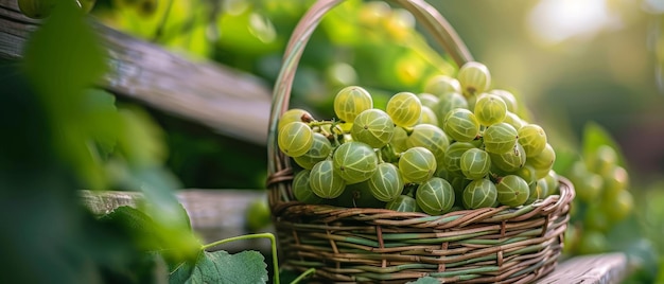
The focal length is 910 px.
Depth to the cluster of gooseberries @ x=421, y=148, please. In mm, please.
443 millimeters
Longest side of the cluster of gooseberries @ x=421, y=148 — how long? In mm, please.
135 millimeters
